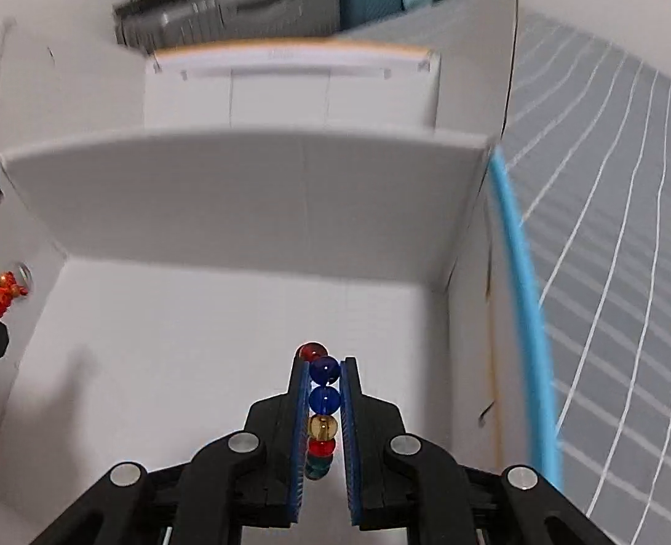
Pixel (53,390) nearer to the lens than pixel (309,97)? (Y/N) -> Y.
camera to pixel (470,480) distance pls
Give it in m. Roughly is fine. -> 0.07 meters from the camera.
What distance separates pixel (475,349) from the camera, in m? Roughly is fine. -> Its depth is about 0.17 meters.
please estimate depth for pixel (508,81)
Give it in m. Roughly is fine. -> Roughly 0.15 meters.
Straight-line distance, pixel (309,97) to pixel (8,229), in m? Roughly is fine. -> My estimate is 0.32 meters.
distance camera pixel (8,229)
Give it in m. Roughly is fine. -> Somewhere near 0.21 meters.
